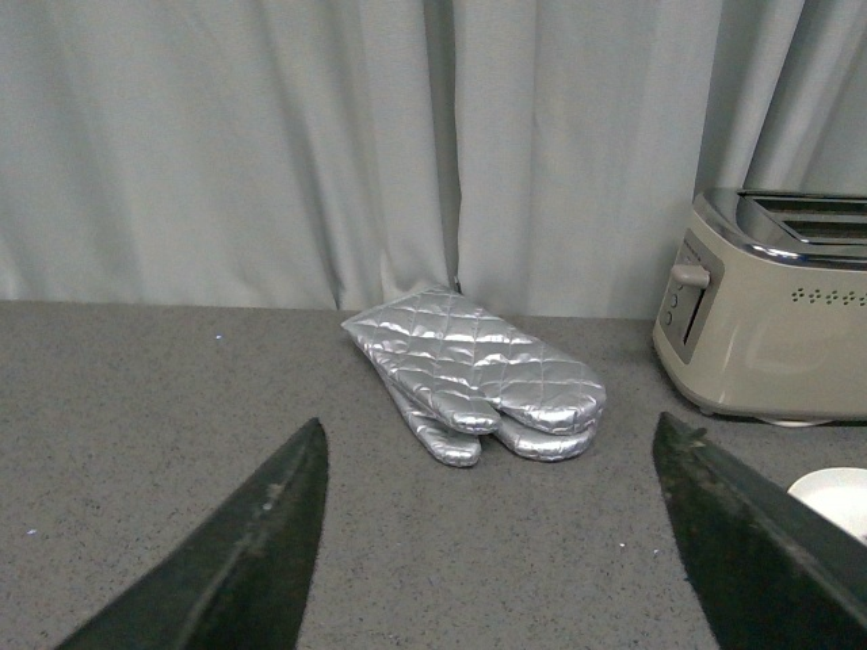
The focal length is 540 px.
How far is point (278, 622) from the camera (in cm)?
7.7
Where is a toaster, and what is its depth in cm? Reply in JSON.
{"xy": [760, 328], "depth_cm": 46.2}
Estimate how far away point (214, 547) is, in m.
0.068
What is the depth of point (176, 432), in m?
0.494
